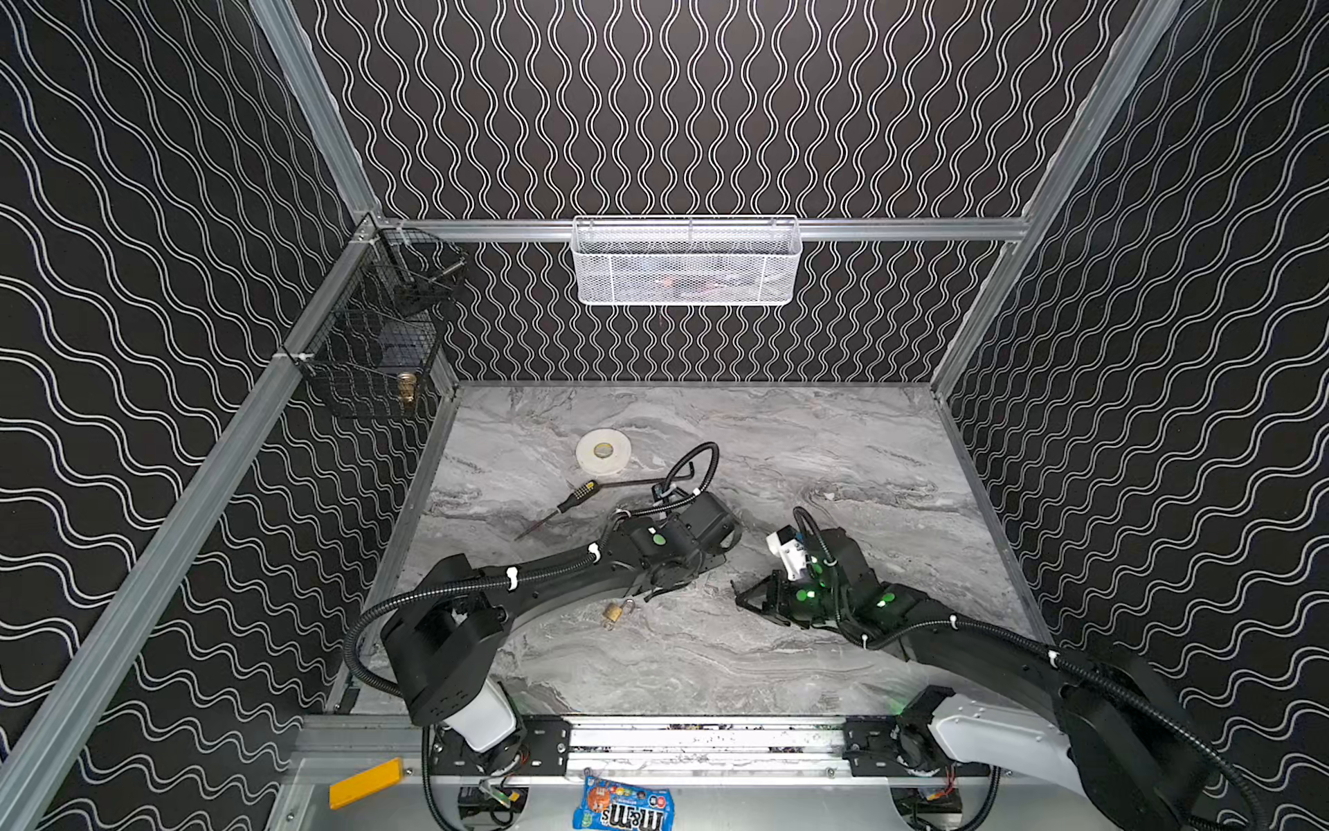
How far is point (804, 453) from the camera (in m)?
1.111
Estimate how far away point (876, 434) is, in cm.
114.3
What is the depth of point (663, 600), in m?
0.901
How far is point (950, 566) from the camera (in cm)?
95.5
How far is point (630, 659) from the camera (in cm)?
83.9
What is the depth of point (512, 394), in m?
1.208
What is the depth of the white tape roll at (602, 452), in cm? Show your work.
Real size ≈ 11.5 cm
Edge pixels: (583, 470), (621, 433)
Apparent size = √((621 - 583)² + (470 - 433)²) = 53 px
Focal length ≈ 520 px
Distance = focal length × real size / apparent size = 520 × 11.5 / 53 = 112.8 cm
